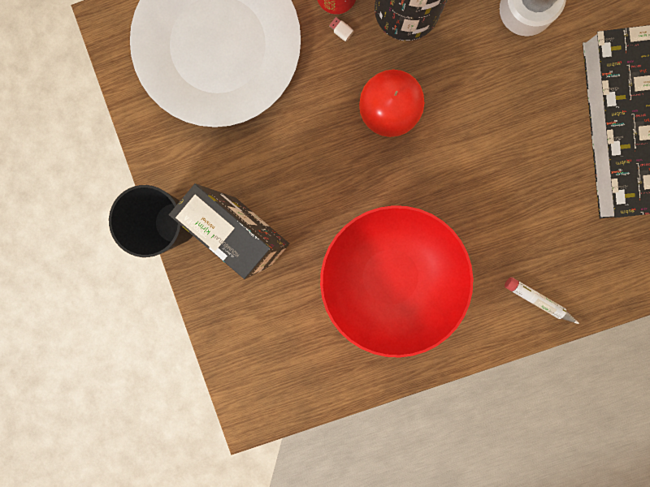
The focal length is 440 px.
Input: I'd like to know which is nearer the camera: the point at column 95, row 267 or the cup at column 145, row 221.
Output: The cup at column 145, row 221 is the nearer one.
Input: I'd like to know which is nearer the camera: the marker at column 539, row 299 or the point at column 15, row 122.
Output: The marker at column 539, row 299 is the nearer one.
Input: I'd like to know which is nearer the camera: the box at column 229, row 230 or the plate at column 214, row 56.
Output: The box is the nearer one.
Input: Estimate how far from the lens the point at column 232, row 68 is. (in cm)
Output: Somewhere near 58.4 centimetres.
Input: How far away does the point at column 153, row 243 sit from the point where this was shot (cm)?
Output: Looks like 55.6 centimetres.
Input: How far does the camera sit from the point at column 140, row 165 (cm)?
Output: It's about 59.4 centimetres away.
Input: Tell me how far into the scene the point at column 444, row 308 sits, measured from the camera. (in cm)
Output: About 56.0 centimetres from the camera.
